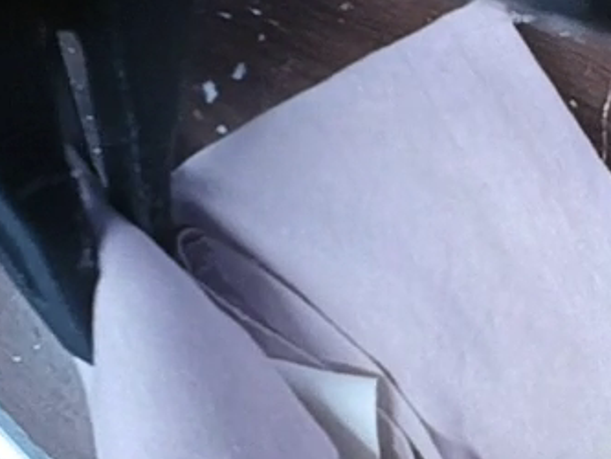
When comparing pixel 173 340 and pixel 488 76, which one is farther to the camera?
pixel 488 76

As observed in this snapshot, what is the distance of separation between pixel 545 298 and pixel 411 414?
0.105ft

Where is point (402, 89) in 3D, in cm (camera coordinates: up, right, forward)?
(2.8, 2.0, 12.1)

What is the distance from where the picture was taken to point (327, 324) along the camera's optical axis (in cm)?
11.7

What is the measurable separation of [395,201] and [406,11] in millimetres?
42

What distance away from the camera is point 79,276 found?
9.3 centimetres

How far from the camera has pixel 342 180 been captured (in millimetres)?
121

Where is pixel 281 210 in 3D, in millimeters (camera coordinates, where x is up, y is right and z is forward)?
(4, -5, 122)

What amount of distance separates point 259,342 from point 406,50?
6.5cm

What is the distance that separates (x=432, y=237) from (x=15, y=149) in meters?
0.07

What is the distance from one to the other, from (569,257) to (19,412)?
131mm

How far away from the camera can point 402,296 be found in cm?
11.4

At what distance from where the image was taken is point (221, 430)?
91 millimetres

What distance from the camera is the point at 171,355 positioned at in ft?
0.30

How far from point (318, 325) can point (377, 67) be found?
0.05 metres

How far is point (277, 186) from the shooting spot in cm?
12.3

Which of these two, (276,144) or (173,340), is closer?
(173,340)

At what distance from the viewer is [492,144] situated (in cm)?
11.4

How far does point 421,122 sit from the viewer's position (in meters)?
0.12

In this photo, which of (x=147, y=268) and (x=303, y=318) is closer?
(x=147, y=268)

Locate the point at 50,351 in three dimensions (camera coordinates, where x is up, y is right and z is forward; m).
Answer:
(-0.030, -0.062, 0.142)
